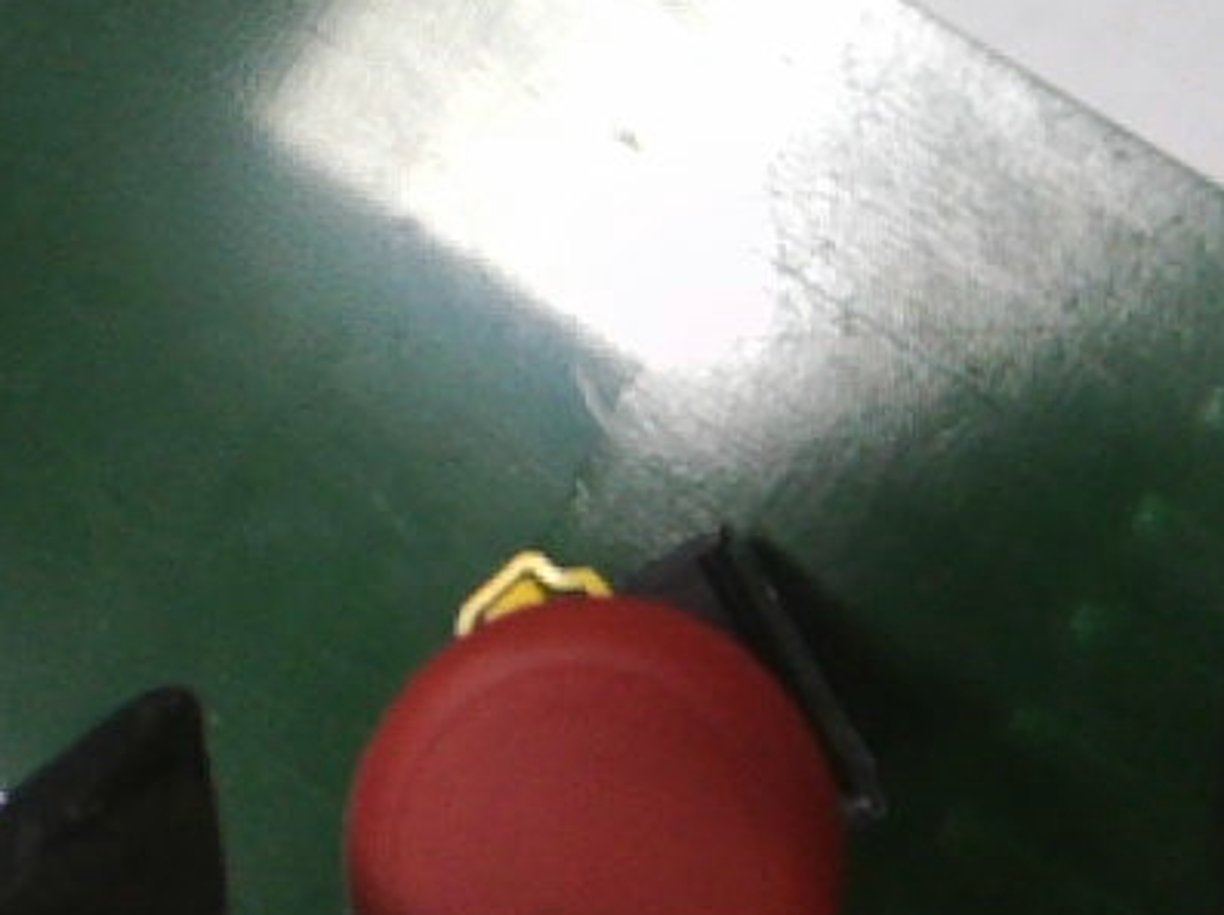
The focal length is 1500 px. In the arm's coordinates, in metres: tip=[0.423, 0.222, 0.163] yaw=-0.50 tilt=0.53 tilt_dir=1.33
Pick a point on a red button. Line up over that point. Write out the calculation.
Red button: at (599, 821)
Going straight down, the gripper lands at: (732, 790)
Offset right in the picture ≈ -0.007 m
Offset up in the picture ≈ 0.000 m
Picture right, in the arm's axes = (cos(yaw), sin(yaw)) = (cos(-0.50), sin(-0.50)) = (0.878, -0.479)
Picture up, in the arm's axes = (-sin(yaw), cos(yaw)) = (0.479, 0.878)
Move = offset right × picture right + offset up × picture up = -0.007 × (0.878, -0.479) + 0.000 × (0.479, 0.878) = (-0.006, 0.003) m
New position = tip + move = (0.423, 0.222) + (-0.006, 0.003) = (0.417, 0.225) m
Distance to move = √((-0.006)² + 0.003²) = 0.007 m
Lined up before moving (within 0.02 m)? 0.007 < 0.02, so yes
